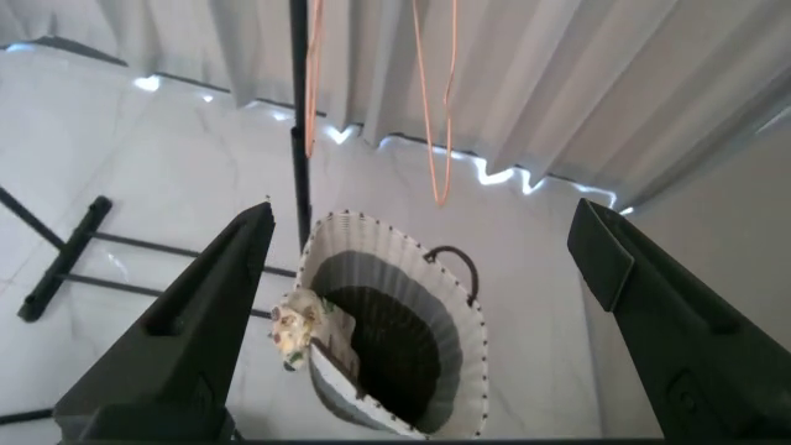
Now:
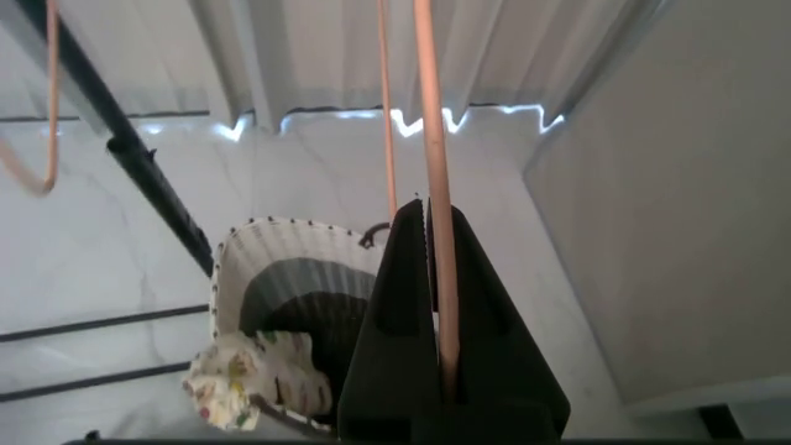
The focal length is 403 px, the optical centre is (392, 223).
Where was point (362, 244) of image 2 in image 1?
[426, 258]
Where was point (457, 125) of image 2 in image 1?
[532, 188]
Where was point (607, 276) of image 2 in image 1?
[629, 365]
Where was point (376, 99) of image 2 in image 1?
[468, 145]
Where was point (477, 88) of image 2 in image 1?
[560, 161]
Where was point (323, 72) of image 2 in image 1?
[430, 110]
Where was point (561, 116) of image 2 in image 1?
[631, 208]
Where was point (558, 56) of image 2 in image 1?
[643, 155]
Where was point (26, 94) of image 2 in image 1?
[200, 63]
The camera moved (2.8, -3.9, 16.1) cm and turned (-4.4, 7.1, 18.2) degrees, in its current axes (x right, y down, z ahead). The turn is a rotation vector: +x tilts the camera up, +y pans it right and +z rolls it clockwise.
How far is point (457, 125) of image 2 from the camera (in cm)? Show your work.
In image 1: (532, 188)
Lens distortion: small
Corrected for the turn = (532, 188) rotated by (4.4, -7.1, -18.2) degrees = (458, 125)
Disparity in x = 458 - 457 = 1 px, too small to triangulate
Depth ≈ 149.9 cm
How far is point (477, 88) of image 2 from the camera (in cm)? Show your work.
In image 1: (560, 161)
Lens distortion: small
Corrected for the turn = (560, 161) rotated by (4.4, -7.1, -18.2) degrees = (476, 91)
Disparity in y = 91 - 88 = 3 px, too small to triangulate
Depth ≈ 147.3 cm
